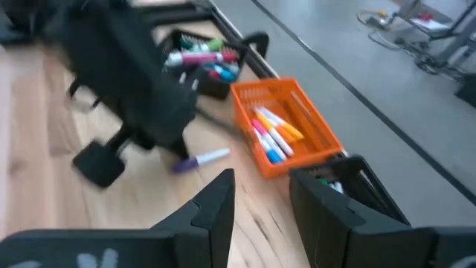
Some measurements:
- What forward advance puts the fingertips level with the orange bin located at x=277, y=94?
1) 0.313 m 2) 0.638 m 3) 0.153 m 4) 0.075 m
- 1) 0.313 m
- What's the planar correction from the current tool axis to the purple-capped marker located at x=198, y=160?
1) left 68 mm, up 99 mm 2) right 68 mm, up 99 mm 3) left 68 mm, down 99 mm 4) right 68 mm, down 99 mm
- 3) left 68 mm, down 99 mm
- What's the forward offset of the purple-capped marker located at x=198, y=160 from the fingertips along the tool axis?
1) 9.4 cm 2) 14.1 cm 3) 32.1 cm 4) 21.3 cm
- 4) 21.3 cm
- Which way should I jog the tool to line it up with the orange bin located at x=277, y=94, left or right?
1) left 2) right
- 2) right
